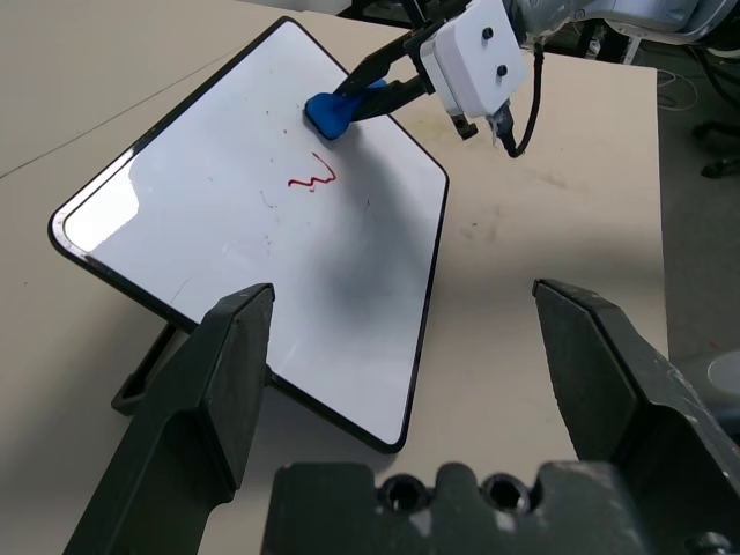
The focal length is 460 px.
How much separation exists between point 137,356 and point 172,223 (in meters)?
0.11

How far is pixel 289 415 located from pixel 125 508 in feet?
0.66

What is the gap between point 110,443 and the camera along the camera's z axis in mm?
239

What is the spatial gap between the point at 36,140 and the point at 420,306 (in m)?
0.42

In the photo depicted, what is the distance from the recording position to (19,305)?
30.1 centimetres

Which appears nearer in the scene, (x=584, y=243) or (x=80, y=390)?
(x=80, y=390)

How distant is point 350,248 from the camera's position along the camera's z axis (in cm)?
29.3

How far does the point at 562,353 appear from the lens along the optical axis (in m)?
0.10

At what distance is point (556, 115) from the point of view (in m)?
0.55

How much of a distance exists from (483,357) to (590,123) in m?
0.38

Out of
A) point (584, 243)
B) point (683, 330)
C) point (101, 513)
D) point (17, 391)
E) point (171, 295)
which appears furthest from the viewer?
point (683, 330)

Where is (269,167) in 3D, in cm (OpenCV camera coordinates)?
(-6.0, -6.8, 27.3)

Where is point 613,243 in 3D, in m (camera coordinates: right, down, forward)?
(0.206, -0.032, 0.389)

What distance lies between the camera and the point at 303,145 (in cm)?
30.4

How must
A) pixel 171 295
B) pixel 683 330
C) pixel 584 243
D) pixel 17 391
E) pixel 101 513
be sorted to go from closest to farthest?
1. pixel 101 513
2. pixel 171 295
3. pixel 17 391
4. pixel 584 243
5. pixel 683 330

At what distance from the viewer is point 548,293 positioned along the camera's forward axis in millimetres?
110

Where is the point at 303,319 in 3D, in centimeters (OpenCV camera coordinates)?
(-3.5, 2.0, 24.1)

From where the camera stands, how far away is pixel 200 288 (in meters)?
0.21

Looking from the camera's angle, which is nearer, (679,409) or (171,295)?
(679,409)

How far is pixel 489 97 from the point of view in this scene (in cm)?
25.1

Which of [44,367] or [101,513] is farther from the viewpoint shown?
[44,367]

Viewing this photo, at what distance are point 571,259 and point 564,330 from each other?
0.974 feet

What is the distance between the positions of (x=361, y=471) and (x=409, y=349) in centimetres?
23.1
